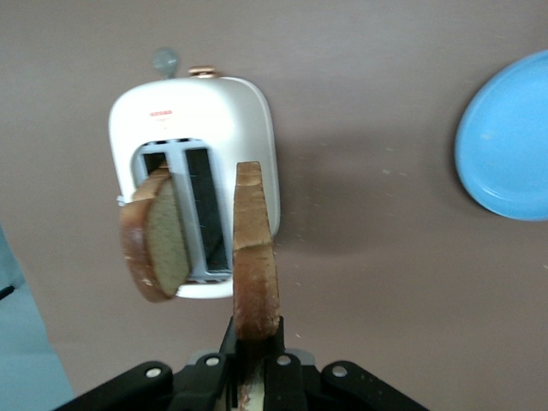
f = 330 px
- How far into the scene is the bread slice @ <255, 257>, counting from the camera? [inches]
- 5.3 in
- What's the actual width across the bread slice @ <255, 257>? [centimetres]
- 1.6 cm
